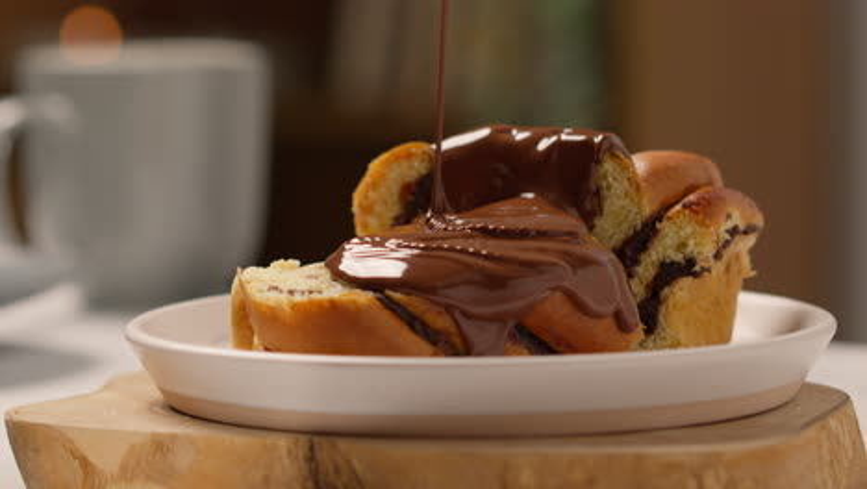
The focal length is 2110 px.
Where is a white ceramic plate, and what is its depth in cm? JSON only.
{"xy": [482, 382], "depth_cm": 53.2}
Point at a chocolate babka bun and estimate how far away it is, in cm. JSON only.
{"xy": [515, 254], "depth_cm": 56.8}
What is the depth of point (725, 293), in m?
0.70
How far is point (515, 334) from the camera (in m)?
0.58
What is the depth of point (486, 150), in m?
0.66
